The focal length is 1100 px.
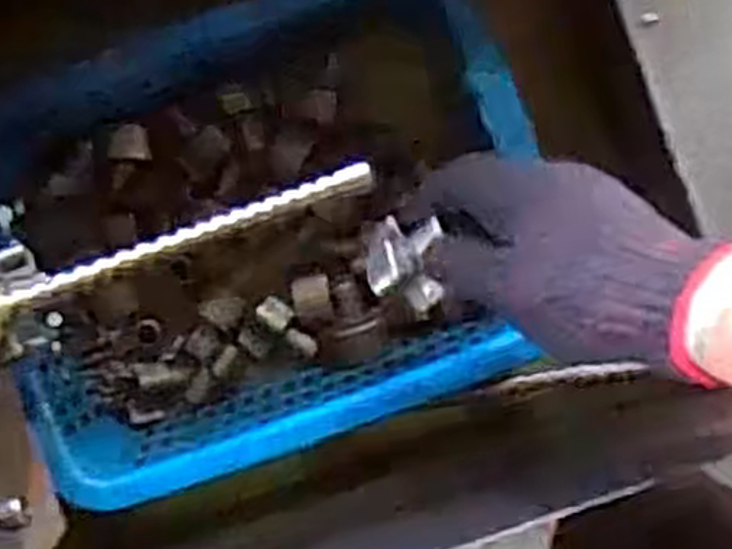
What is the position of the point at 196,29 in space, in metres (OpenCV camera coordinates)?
(-0.106, -0.153, 0.677)

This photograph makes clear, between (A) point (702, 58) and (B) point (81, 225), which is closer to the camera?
(A) point (702, 58)

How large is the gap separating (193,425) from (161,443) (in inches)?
1.02

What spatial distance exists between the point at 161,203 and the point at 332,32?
0.503 ft

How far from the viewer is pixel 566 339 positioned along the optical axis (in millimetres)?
478

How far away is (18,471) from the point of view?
55.2 cm

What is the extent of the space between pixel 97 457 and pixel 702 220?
370 mm

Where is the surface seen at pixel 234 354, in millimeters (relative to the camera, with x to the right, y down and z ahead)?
(-84, 51, 701)

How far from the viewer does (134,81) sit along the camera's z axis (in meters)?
0.68

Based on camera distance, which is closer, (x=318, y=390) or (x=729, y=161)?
(x=729, y=161)

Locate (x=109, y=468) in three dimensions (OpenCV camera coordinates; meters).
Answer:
(-0.151, 0.114, 0.651)

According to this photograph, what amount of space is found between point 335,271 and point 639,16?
245mm

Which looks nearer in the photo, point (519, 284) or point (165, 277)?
point (519, 284)

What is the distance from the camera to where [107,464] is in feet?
2.15

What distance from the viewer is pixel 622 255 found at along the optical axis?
1.527ft

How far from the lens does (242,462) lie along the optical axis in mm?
641

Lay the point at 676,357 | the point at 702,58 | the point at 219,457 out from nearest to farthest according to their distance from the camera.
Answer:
the point at 676,357 < the point at 702,58 < the point at 219,457

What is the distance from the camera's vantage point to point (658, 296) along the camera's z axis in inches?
18.14

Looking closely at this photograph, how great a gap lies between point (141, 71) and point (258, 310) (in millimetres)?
167

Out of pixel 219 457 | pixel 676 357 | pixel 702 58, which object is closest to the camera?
pixel 676 357

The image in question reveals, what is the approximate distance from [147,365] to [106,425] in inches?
1.75

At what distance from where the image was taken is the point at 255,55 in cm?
68.3

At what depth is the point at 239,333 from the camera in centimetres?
70.9
